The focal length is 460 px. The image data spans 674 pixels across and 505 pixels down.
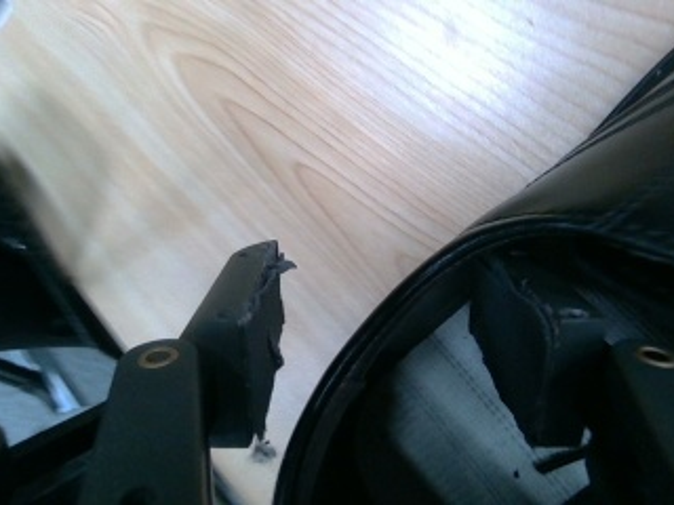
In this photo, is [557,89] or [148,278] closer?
[557,89]

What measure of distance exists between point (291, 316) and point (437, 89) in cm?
10.8

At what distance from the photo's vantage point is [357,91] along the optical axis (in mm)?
186

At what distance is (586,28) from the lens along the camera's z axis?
155mm

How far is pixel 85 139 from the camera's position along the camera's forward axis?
0.802 ft

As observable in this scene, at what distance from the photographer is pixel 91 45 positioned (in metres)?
0.246

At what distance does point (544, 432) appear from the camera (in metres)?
0.075

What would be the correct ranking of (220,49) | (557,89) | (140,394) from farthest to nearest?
(220,49)
(557,89)
(140,394)

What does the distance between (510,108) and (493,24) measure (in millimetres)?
33

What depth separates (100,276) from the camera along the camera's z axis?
0.777ft

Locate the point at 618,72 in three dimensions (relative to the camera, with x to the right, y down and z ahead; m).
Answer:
(0.094, -0.060, 0.151)

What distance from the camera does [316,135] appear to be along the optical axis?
192 millimetres

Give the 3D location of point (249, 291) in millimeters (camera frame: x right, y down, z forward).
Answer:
(-16, 7, 82)

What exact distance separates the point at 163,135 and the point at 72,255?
8.4 centimetres

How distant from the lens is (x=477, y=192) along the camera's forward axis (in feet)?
0.546

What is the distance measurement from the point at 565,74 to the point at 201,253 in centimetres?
16.5

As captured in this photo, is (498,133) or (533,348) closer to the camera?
(533,348)

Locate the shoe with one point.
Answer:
(672, 179)
